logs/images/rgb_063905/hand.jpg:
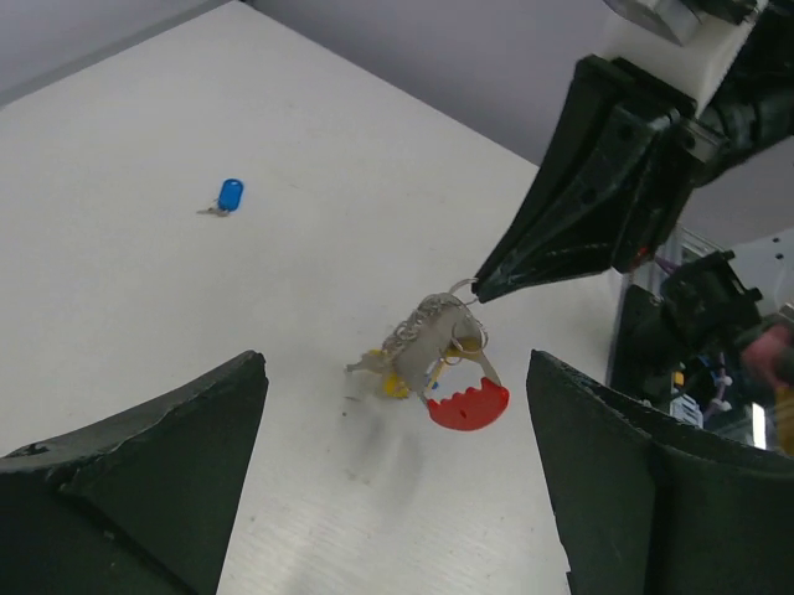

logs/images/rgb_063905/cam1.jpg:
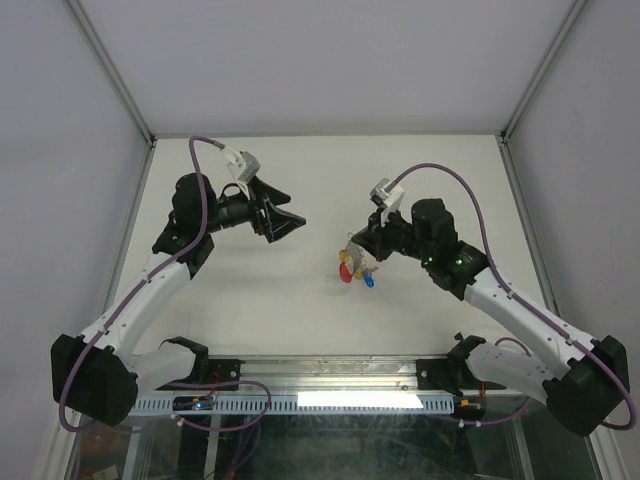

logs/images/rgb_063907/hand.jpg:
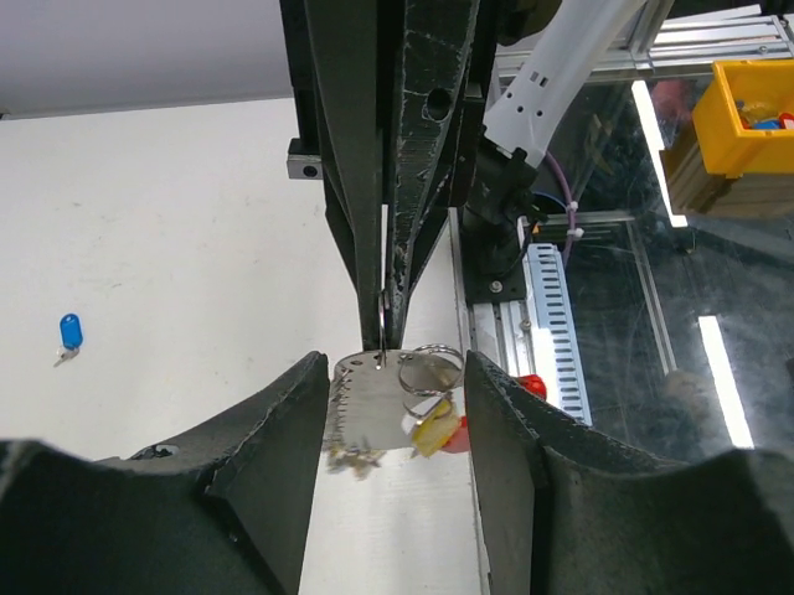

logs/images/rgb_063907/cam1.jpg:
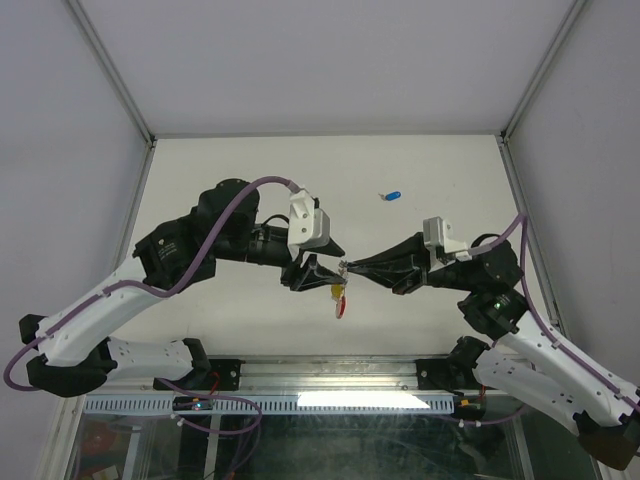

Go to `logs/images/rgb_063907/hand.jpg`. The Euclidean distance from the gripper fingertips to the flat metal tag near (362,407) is 3 cm.
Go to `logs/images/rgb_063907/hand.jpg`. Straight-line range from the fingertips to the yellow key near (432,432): 5 cm.
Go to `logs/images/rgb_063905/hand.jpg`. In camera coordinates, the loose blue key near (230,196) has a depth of 52 cm.
